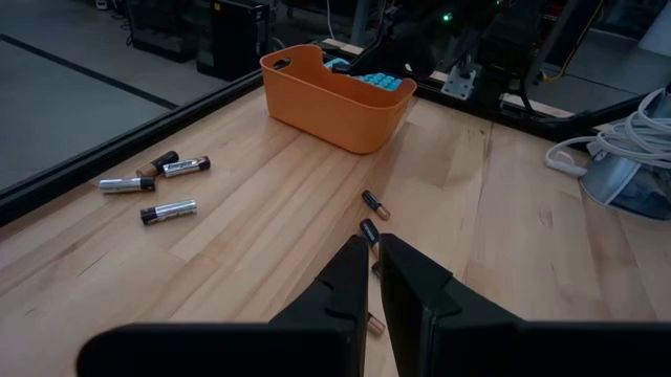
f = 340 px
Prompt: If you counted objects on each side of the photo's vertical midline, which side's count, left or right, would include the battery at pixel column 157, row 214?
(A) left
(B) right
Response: A

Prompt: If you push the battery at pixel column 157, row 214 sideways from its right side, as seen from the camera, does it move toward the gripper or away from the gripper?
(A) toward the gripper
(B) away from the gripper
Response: B

